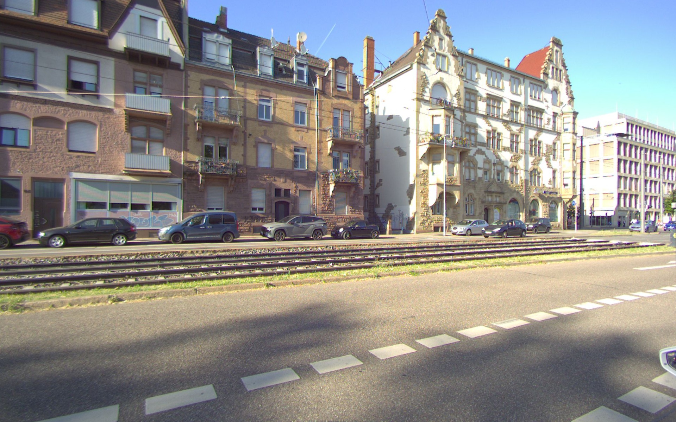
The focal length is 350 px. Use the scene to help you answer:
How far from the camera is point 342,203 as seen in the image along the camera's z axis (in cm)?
3000

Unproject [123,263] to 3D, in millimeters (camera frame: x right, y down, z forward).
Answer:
(-7031, 1544, 11235)

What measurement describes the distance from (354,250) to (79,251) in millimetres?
10569

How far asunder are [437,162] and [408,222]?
254 inches

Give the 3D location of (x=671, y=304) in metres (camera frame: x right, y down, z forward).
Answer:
(5.63, 1.48, 5.89)

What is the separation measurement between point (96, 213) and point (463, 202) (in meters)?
35.4

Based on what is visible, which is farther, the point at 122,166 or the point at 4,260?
the point at 122,166

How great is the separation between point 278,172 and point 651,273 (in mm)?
22653

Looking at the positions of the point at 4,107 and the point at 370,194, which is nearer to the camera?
the point at 4,107

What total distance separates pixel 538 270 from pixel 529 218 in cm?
3391

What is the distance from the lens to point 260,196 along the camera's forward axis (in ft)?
87.0

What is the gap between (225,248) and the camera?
1388 centimetres

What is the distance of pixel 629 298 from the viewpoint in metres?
6.29

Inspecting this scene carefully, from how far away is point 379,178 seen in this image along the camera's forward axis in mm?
38523

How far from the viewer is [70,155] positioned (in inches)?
810

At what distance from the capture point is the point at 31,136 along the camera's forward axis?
19.7m

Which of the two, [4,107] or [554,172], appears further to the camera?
[554,172]

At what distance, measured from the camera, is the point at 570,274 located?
855 centimetres

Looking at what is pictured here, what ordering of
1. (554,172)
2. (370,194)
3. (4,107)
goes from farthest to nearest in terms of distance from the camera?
(554,172)
(370,194)
(4,107)

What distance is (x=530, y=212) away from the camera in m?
44.8

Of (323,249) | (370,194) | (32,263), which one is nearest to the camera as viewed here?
(32,263)

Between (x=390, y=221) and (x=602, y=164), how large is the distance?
2768 inches

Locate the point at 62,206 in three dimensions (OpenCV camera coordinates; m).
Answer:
(-16.38, -0.41, 20.41)
